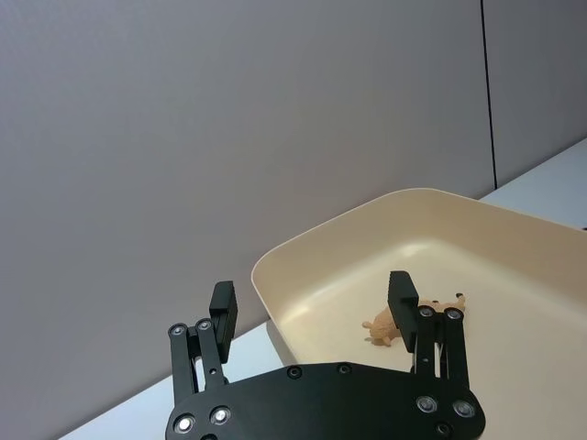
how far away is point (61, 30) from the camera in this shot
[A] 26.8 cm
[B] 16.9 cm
A

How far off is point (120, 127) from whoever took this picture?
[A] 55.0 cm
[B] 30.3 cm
B

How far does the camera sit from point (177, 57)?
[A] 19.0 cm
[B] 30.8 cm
B

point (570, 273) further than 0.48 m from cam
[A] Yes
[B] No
B

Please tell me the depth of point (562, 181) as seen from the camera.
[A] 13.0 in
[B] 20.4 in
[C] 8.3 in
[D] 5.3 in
B

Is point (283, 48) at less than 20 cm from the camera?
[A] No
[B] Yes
A

